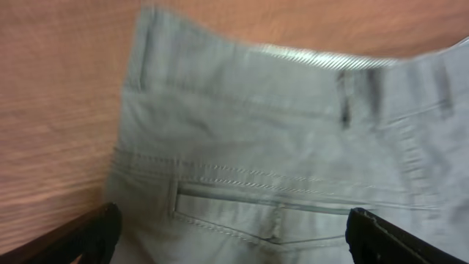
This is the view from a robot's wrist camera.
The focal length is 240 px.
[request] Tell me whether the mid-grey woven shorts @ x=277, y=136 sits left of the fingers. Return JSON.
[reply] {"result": false}
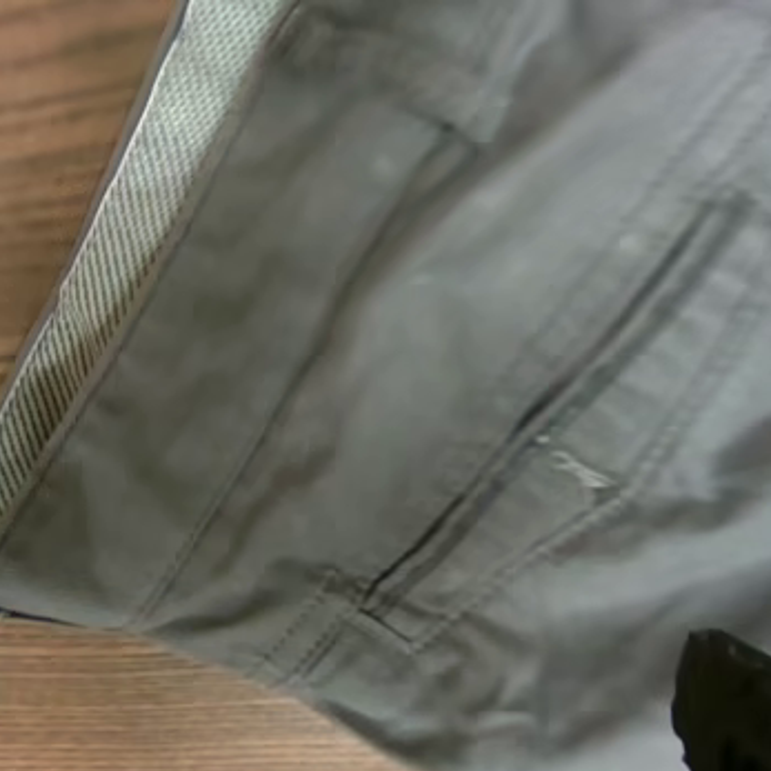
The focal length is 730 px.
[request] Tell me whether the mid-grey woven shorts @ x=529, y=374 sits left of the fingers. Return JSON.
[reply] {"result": false}
